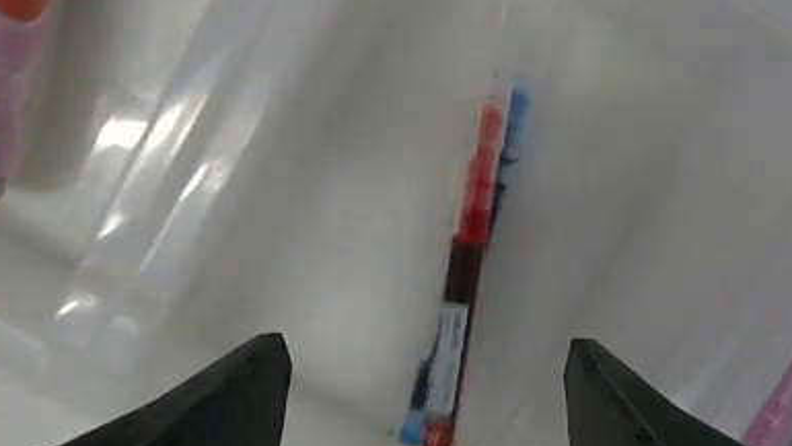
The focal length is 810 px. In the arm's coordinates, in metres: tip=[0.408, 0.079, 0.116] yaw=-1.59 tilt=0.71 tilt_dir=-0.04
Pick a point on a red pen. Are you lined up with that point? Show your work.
Red pen: at (480, 192)
Going straight down, the gripper lands at: (430, 262)
Error right in the image ≈ 0.015 m
Error up in the image ≈ 0.021 m
Image right, in the arm's axes = (cos(yaw), sin(yaw)) = (cos(-1.59), sin(-1.59)) = (-0.019, -1.000)
Image up, in the arm's axes = (-sin(yaw), cos(yaw)) = (1.000, -0.019)
Move = error right · image right + error up · image up = 0.015 · (-0.019, -1.000) + 0.021 · (1.000, -0.019) = (0.021, -0.015) m
Target = tip + move = (0.408, 0.079) + (0.021, -0.015) = (0.429, 0.064) m
Distance to move = √(0.021² + (-0.015)²) = 0.026 m
Lined up (within 0.02 m)? 0.026 ≥ 0.02, so no
